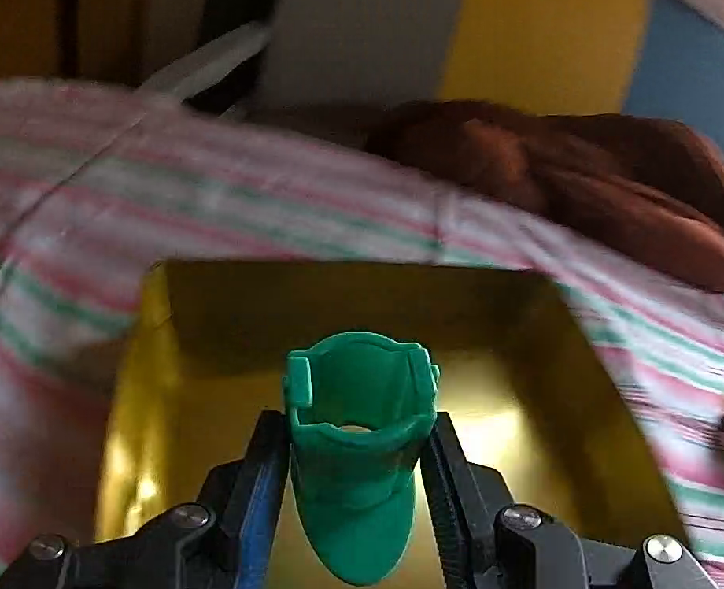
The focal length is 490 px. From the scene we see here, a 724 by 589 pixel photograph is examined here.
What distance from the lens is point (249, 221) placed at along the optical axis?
39.4 centimetres

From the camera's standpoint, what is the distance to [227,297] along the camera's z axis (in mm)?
294

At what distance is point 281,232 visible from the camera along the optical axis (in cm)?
39.2

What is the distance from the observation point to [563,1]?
0.790 m

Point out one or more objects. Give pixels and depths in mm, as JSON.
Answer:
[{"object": "brown cushion", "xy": [592, 187], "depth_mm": 493}, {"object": "open yellow box", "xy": [168, 376], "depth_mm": 272}]

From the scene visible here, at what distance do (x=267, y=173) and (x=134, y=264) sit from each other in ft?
0.559

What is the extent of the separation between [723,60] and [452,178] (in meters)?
0.877

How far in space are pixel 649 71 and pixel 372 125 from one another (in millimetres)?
627

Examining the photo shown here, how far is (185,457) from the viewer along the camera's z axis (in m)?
0.240

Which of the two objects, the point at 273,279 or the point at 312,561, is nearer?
the point at 312,561

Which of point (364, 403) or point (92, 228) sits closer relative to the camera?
point (364, 403)

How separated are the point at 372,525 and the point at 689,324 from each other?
478 millimetres

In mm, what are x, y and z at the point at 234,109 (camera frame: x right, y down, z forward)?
(-285, -415, 1000)

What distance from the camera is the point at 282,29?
0.902m

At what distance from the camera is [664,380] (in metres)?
0.362

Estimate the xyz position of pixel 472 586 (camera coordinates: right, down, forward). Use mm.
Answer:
(17, 44, 63)

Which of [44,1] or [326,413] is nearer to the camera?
[326,413]

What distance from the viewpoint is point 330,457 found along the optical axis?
3.97 inches
